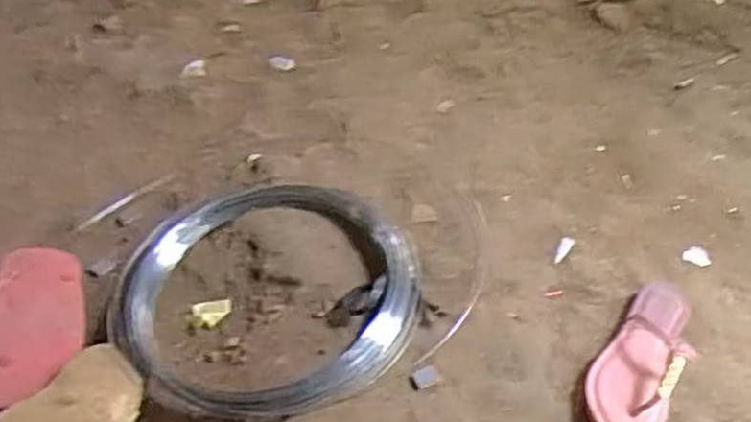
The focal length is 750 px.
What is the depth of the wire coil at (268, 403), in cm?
90.0
